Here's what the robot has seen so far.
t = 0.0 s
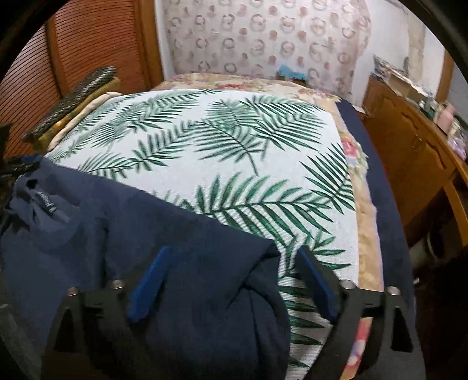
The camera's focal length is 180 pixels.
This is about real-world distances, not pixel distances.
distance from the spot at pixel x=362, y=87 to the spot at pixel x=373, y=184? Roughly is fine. 175 cm
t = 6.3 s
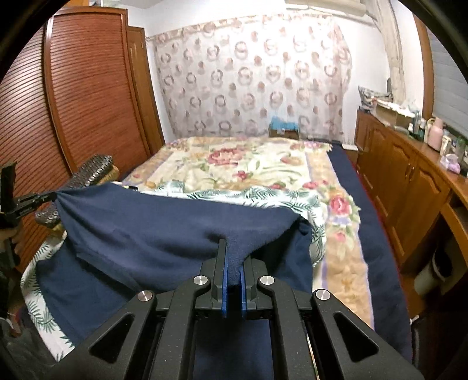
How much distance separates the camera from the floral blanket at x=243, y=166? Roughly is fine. 117 cm
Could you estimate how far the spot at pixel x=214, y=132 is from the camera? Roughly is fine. 223 cm
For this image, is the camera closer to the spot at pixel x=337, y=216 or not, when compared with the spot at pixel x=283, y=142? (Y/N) Y
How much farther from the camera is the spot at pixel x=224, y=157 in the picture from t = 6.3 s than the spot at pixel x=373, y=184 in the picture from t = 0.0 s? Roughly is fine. 76 cm
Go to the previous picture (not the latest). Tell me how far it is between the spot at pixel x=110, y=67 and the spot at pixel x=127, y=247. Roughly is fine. 58 cm
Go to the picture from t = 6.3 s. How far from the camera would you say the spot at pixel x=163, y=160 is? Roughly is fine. 134 cm
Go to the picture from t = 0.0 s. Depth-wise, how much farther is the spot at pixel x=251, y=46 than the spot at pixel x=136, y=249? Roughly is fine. 133 cm
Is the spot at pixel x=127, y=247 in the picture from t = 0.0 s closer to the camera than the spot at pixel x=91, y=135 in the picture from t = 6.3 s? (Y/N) Y
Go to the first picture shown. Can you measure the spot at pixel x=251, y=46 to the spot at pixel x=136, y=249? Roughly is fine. 218 cm
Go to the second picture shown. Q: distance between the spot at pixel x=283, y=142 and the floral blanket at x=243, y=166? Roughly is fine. 49 cm
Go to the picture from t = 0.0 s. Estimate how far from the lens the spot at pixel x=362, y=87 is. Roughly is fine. 136 cm
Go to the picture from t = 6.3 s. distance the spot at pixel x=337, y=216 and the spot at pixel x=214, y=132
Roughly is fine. 191 cm
